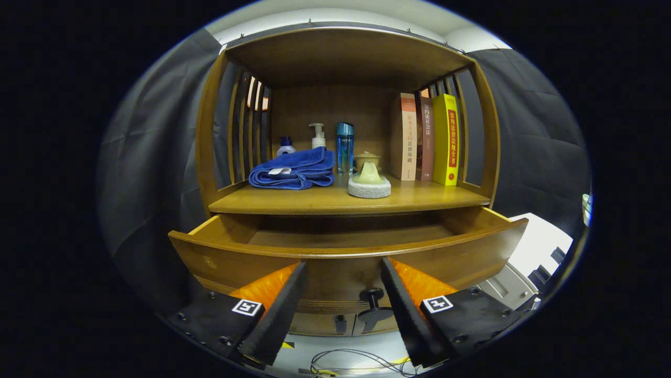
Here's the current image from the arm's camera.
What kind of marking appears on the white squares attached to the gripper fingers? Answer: Black-and-white square fiducial markers
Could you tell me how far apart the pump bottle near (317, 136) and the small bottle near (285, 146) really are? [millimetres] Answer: about 111 millimeters
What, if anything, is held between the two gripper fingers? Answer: Nothing
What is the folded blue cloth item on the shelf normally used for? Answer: Drying or wiping
